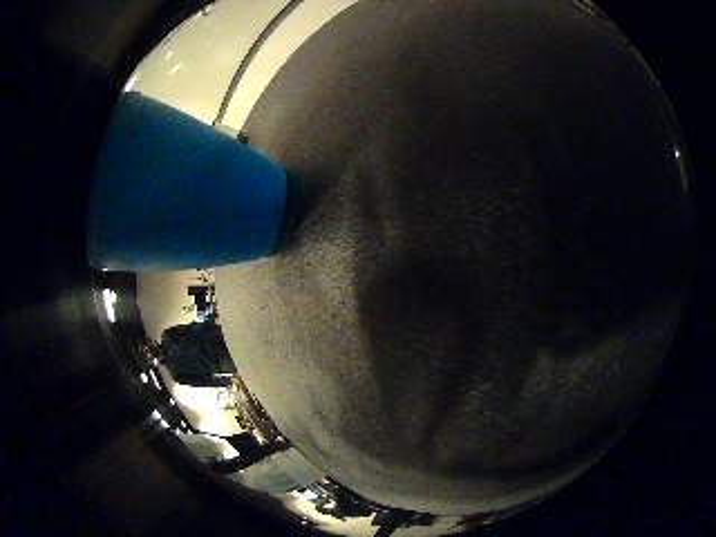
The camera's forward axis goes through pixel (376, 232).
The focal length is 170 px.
How far is it from the surface at (287, 247) over to the surface at (267, 168)?
roughly 4 cm

which one is more distant the surface at (267, 168) or the surface at (428, 92)
the surface at (267, 168)

What's the depth to the surface at (307, 168)?
roughly 8 cm

Please determine how far apart the surface at (307, 168) and the surface at (262, 204) are.
roughly 3 cm

What is the direct line distance between the surface at (428, 92) and the surface at (274, 325)?
roughly 15 cm

Which one is deeper in the image, the surface at (262, 204) or the surface at (258, 278)?
the surface at (258, 278)

